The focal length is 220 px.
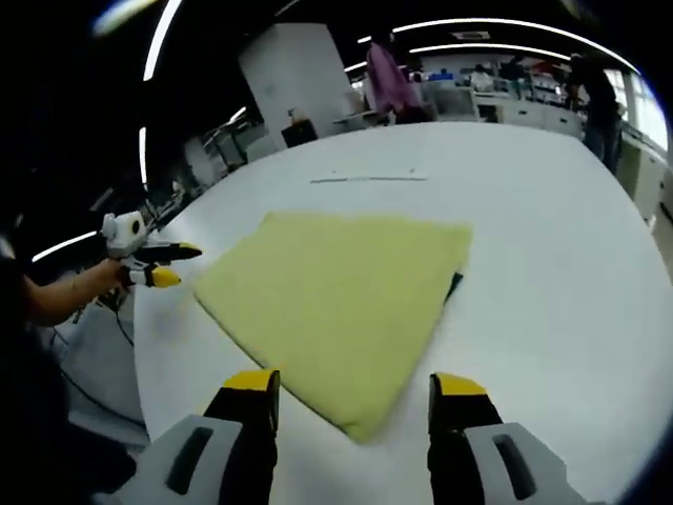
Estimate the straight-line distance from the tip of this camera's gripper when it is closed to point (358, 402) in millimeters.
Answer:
32

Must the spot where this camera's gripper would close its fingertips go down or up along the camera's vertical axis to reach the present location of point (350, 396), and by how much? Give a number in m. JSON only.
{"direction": "down", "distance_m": 0.030}

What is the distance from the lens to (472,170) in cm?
30.8

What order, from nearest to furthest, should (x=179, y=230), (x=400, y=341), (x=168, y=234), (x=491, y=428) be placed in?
(x=491, y=428) < (x=400, y=341) < (x=179, y=230) < (x=168, y=234)

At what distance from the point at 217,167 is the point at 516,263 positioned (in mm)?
5824

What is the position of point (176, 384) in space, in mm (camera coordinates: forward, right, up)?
(182, -209, -137)

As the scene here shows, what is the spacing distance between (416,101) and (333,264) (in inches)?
69.18

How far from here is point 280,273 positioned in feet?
0.871

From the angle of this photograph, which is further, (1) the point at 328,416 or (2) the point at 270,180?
(2) the point at 270,180

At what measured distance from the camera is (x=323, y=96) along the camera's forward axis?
7.649 feet

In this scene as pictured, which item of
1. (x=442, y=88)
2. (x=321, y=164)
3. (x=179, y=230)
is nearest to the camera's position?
(x=321, y=164)

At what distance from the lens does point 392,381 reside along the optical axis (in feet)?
0.436

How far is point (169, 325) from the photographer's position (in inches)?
10.88

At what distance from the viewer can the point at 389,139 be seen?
0.612 meters

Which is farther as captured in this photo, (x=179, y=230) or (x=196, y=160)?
(x=196, y=160)

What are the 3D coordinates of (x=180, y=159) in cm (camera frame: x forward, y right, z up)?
(356.2, -389.8, 257.0)

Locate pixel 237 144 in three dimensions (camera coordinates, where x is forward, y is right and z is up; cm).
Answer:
(407.3, -258.6, 290.8)

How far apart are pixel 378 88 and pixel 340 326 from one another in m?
1.823

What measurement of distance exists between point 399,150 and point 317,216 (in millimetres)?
313

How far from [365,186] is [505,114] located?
2.000m

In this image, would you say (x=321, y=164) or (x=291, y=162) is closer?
(x=321, y=164)

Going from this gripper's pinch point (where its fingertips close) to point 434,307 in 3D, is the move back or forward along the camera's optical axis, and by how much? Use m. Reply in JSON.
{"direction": "forward", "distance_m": 0.032}

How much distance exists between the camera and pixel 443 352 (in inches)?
5.31

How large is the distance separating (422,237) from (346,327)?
123mm

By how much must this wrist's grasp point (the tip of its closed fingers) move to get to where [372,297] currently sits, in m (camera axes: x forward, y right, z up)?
(0.063, 0.009, 0.032)

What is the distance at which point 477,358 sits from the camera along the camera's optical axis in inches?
4.80

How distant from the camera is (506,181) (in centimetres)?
25.7
